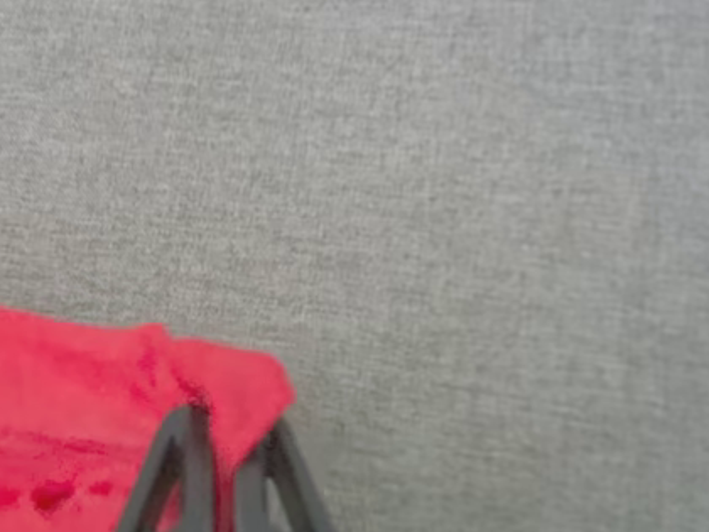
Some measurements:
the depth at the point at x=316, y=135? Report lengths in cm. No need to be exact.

21 cm

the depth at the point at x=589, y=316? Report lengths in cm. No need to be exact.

19 cm

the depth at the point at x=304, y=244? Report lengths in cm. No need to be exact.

20 cm

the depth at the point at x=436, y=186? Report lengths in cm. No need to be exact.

20 cm

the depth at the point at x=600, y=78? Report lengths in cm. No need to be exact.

22 cm

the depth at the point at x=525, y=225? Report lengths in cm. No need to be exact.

20 cm

